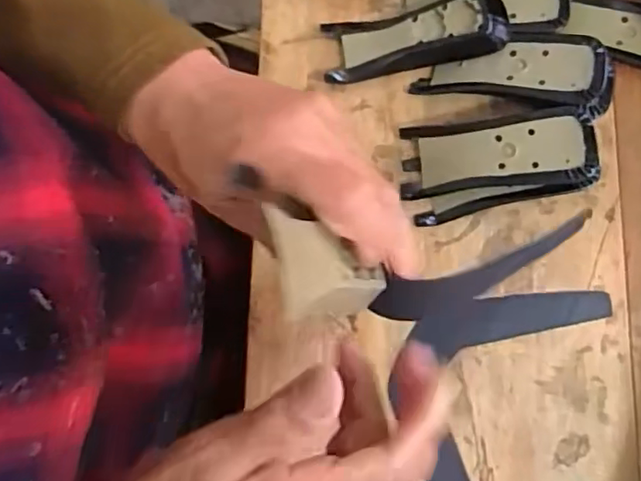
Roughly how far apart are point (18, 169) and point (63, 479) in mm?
117

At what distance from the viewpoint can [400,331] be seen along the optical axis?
383 millimetres

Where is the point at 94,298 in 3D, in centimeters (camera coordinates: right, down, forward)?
(-8.7, 2.1, 26.8)

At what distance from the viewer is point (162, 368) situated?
0.370 metres

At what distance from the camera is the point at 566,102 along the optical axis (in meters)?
0.340

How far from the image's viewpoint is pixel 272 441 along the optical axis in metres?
0.237

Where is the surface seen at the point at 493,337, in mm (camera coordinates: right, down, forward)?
(109, 59, 370)

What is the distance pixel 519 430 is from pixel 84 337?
24.9 centimetres

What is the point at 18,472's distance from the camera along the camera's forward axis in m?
0.237

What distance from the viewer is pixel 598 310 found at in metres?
0.362

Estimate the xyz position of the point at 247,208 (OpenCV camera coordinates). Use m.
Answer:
(-0.026, -0.014, 0.243)

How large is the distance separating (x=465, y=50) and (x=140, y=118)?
0.671 ft

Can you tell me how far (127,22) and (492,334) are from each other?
0.866 ft

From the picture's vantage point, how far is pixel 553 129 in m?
0.343

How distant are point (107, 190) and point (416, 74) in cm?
19.8

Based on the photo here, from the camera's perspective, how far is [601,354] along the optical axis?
0.362 metres

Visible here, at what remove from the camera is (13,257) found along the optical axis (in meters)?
0.234

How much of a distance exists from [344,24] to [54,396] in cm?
26.8
